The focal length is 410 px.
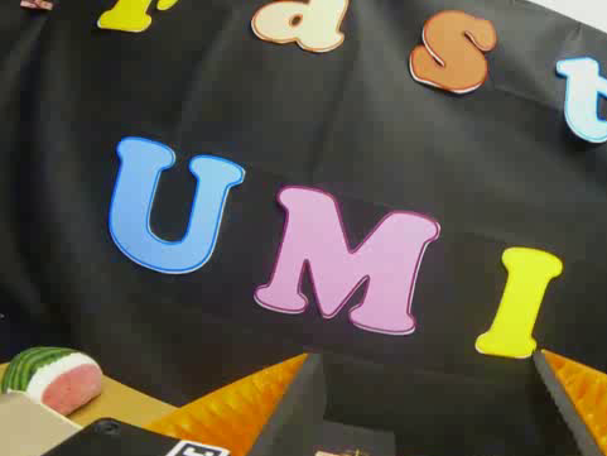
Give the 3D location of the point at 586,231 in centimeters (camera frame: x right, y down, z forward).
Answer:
(68.2, 2.5, 84.3)

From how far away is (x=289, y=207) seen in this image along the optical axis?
90.2cm

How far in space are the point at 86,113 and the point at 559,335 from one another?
136.3cm

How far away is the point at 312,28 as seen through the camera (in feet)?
2.99

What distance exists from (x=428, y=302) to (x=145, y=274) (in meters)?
0.65

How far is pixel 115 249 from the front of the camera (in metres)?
0.93

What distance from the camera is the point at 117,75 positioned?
0.95 m

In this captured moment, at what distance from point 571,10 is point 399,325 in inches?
45.74

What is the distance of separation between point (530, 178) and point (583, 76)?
1.255ft

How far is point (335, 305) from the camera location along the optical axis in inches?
35.14

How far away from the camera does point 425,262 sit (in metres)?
0.88

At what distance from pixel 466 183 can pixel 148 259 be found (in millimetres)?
762

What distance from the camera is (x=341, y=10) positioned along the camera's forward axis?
90.7cm

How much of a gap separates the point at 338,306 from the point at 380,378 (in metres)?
0.22

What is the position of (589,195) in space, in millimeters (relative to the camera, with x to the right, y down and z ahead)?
(702, -83, 845)

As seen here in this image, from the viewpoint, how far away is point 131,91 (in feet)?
3.11

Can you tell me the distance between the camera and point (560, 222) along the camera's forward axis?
850 mm

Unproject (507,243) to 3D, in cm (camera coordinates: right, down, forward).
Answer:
(46.0, 4.7, 86.1)
